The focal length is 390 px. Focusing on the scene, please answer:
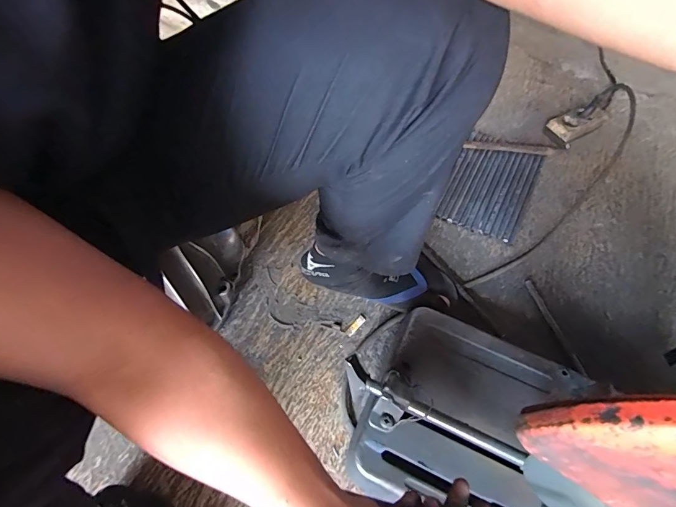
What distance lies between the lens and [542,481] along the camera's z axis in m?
0.330

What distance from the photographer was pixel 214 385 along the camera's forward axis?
0.254m

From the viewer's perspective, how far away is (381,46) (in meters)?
0.280

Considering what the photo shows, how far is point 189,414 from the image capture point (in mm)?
242

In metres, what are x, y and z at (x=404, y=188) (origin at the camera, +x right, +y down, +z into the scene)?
(0.062, -0.060, 0.379)

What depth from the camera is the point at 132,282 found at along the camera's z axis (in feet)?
0.812

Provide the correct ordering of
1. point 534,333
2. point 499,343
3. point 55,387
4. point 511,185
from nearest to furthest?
point 55,387
point 499,343
point 534,333
point 511,185

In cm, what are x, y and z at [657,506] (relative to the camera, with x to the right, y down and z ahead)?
(17.6, 14.0, 21.6)

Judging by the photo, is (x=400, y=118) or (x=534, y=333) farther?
(x=534, y=333)

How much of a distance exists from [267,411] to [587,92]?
117.3 centimetres

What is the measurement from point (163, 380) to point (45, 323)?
0.260ft

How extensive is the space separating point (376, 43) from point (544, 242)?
0.621 m

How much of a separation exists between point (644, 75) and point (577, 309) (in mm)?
787

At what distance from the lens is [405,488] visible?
45.1 centimetres

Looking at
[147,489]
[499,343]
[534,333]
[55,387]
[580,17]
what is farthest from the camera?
[534,333]

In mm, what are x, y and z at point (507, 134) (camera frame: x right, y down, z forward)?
(390, -272, 938)

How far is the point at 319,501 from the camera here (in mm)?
272

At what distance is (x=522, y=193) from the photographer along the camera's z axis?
2.713ft

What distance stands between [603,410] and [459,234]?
1.918ft

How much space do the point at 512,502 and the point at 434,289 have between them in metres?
0.314

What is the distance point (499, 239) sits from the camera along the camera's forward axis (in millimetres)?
763

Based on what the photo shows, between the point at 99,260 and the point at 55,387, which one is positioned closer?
the point at 55,387

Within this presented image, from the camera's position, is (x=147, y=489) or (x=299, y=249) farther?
(x=299, y=249)
